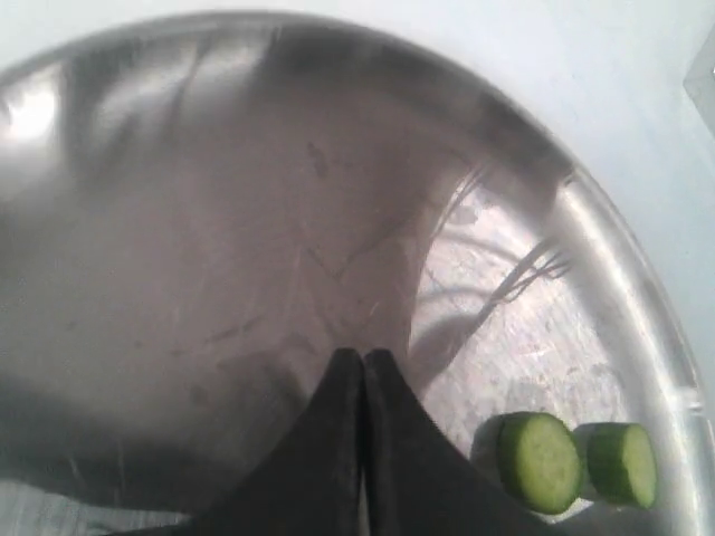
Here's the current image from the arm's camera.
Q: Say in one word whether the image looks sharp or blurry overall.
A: Blurry
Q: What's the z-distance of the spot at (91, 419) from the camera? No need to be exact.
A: The depth is 11 cm.
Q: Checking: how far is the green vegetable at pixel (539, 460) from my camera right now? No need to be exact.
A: Somewhere near 16 cm.
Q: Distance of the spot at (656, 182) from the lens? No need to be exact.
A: The depth is 26 cm.
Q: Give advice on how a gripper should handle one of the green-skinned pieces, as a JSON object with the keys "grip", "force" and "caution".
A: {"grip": "pinch on opposite sides of the skin", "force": "gentle", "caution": "the cut faces may be wet and slippery, and the neighbouring piece is close by"}
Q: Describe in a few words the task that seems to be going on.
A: Picking up or placing cut vegetable pieces
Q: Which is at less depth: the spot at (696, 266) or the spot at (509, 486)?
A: The spot at (509, 486) is closer.
